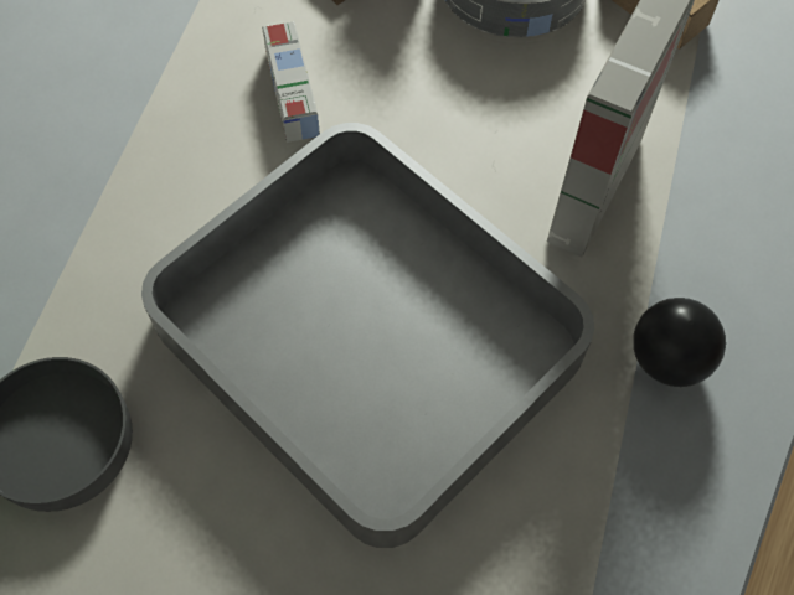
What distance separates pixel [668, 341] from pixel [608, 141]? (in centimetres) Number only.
9.0
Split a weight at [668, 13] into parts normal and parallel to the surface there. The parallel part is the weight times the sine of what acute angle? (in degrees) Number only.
0
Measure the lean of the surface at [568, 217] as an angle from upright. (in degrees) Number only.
0
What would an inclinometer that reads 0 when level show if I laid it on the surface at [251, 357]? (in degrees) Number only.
0
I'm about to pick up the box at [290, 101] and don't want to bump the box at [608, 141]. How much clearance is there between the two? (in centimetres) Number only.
12.9
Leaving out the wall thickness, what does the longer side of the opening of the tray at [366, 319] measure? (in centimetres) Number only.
15.5
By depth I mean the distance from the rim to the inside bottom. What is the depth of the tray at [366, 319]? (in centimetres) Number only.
2.5
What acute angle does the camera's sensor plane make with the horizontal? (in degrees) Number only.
27
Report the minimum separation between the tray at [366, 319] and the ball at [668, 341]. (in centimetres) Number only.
1.9
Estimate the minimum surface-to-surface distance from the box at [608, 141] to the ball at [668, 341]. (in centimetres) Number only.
4.5
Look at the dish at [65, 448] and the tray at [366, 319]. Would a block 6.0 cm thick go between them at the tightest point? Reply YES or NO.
NO.
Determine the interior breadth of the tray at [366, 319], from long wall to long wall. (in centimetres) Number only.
13.2
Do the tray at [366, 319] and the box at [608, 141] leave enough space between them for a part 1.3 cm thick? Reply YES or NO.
YES.
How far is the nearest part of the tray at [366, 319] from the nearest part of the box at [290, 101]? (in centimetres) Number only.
1.7
